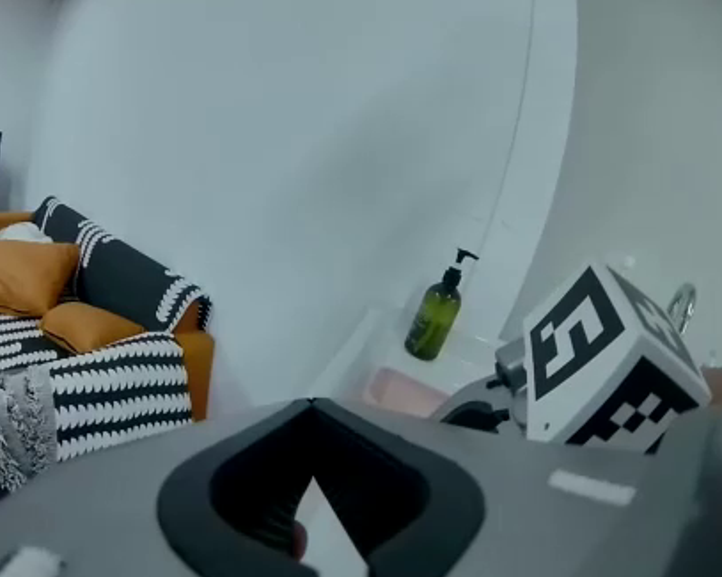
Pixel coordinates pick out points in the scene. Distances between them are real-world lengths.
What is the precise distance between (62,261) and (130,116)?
1.924 ft

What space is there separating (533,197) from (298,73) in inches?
20.87

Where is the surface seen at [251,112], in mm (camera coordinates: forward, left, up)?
(512, 244, 412)

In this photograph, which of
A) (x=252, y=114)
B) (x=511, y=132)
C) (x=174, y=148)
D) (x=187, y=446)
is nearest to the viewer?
(x=187, y=446)

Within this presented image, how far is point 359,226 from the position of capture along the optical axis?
0.507 m

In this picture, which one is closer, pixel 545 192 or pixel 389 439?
pixel 389 439

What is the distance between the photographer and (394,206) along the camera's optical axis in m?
0.484

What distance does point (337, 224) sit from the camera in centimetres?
51.6

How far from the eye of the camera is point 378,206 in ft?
1.609

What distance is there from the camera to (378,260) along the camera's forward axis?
511mm

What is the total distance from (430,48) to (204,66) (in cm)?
59.2

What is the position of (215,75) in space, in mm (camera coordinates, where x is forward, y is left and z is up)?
(514, 363, 566)

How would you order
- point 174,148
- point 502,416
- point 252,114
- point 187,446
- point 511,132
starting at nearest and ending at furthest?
point 187,446, point 502,416, point 511,132, point 252,114, point 174,148

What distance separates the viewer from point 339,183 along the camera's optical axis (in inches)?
19.63

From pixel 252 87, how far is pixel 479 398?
2.352 ft

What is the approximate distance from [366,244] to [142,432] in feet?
1.997

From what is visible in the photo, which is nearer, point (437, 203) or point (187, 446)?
point (187, 446)

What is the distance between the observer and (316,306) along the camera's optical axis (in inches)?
22.11

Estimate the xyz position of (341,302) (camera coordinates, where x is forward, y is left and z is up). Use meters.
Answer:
(0.546, 0.039, -0.029)

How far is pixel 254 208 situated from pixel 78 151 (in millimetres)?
1180

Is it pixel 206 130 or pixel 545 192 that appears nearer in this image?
pixel 545 192

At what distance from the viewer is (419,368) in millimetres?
411

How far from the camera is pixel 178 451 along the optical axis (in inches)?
2.28
